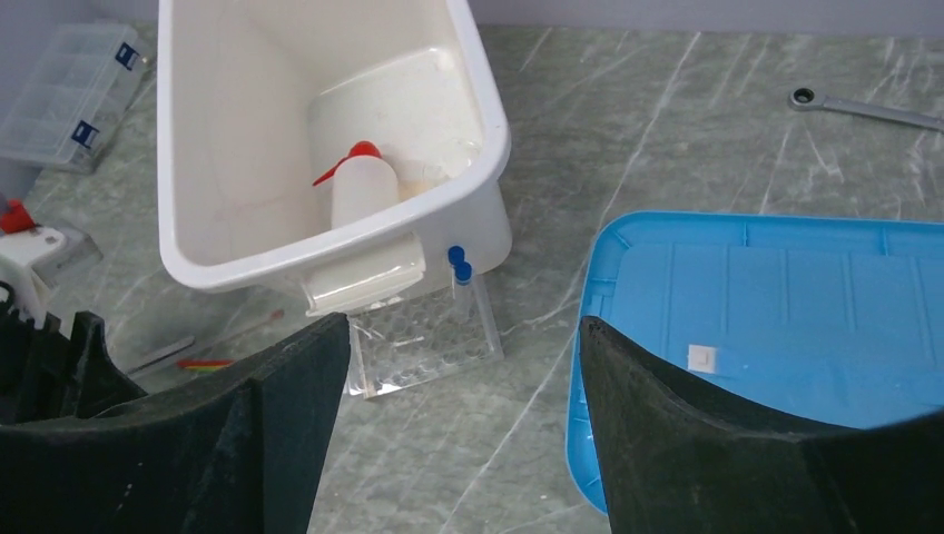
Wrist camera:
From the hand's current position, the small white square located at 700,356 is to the right.
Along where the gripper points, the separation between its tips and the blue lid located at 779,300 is 13 cm.
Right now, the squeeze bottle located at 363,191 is 29 cm from the gripper tips.
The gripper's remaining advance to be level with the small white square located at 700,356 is 10 cm.
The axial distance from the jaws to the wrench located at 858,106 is 29 cm.
